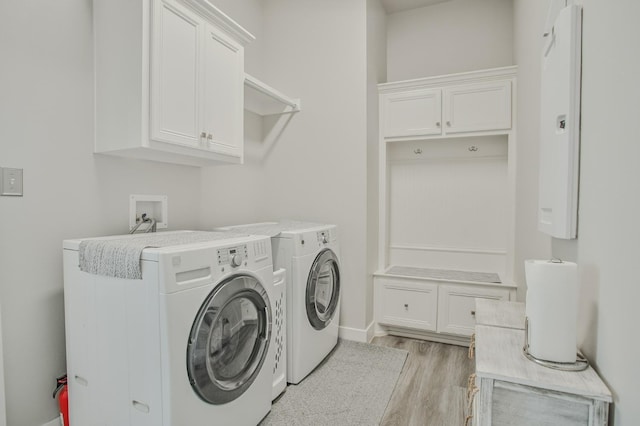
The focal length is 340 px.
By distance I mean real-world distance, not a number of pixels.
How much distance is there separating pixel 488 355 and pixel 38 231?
202cm

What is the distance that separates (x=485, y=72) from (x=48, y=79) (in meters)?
2.97

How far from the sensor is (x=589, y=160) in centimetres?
113

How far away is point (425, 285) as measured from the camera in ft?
9.60

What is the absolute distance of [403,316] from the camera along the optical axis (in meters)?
3.00

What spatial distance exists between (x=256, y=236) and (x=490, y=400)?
48.4 inches

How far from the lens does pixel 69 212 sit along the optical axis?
5.65 ft

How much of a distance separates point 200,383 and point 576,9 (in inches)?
79.2

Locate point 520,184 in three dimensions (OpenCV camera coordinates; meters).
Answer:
(1.53, -0.22, 2.57)

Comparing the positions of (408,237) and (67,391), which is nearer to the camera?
(67,391)

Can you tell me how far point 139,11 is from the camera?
162cm

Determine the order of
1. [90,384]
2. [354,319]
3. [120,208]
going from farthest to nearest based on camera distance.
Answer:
[354,319], [120,208], [90,384]

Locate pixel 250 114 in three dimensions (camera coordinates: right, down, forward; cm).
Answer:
(-65, -92, 314)

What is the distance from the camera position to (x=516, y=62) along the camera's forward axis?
9.02 feet

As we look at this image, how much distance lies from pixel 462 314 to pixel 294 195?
178 cm

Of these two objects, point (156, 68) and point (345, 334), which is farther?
point (345, 334)

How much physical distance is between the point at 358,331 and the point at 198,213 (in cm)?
167

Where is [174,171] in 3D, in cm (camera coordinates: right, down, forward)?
(-100, -28, 231)

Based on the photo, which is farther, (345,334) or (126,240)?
(345,334)

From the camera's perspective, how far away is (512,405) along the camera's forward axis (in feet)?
3.42

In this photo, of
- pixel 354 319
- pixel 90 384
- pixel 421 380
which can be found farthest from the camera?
pixel 354 319

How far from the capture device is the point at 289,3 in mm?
3168

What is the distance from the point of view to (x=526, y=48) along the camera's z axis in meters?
2.27
